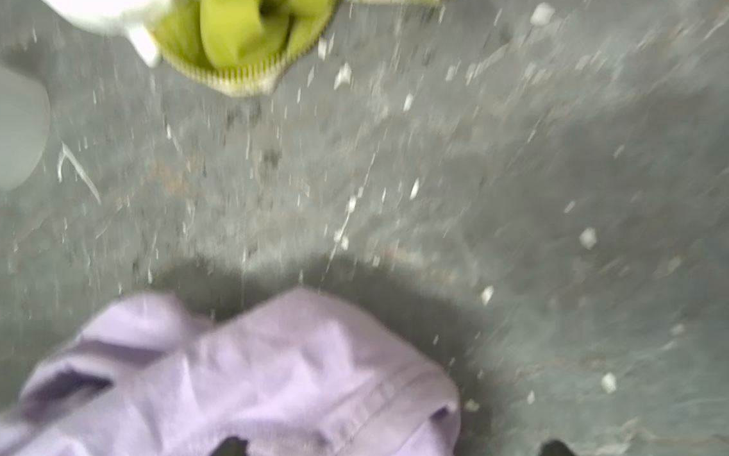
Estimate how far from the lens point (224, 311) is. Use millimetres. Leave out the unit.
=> 269
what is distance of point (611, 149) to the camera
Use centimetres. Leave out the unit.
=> 18.4
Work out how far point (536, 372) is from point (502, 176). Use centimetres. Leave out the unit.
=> 8.6
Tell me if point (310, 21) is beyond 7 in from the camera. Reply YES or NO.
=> YES
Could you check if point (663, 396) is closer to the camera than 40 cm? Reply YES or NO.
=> YES
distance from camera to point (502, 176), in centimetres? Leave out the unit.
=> 20.5
